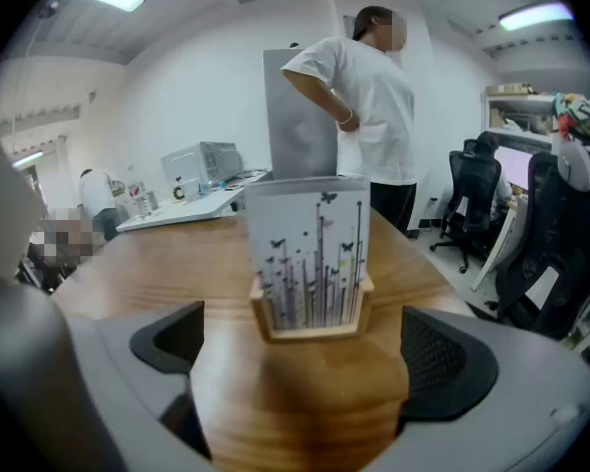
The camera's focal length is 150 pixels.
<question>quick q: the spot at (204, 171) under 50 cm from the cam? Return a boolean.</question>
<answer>false</answer>
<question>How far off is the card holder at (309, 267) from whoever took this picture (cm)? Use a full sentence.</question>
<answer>Along the camera's viewing axis, the card holder at (309, 267) is 10.9 cm out.</answer>
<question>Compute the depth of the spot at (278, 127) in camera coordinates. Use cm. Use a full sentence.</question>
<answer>From where the picture was taken, the spot at (278, 127) is about 74.1 cm away.</answer>
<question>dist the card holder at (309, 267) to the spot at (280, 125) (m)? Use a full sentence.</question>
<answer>The segment joining the card holder at (309, 267) and the spot at (280, 125) has a length of 0.904 m.</answer>
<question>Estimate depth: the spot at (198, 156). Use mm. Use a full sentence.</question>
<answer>Along the camera's viewing axis, the spot at (198, 156) is 638 mm out.</answer>
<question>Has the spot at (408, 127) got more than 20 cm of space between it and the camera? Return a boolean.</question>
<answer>true</answer>
